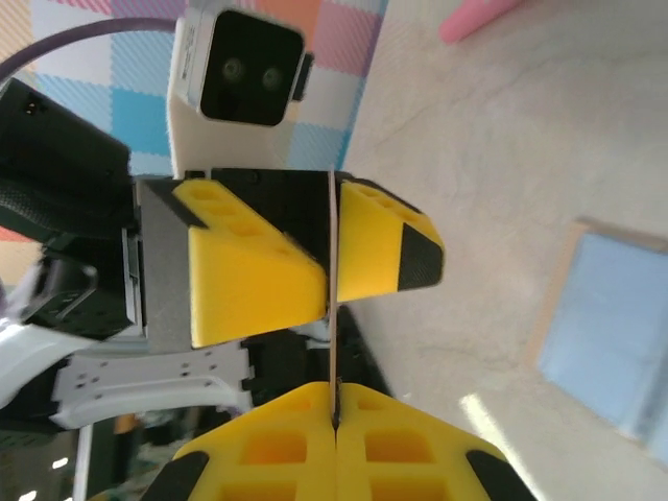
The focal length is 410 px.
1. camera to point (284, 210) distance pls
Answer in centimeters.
Approximately 19.3 centimeters.
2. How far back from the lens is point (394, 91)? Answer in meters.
Approximately 0.499 meters.
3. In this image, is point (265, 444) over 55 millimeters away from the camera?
Yes.
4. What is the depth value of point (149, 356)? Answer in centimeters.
Approximately 43.4 centimeters.
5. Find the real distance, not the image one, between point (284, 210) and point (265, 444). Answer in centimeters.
Approximately 13.4 centimeters.
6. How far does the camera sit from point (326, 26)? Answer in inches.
Approximately 23.0 inches.
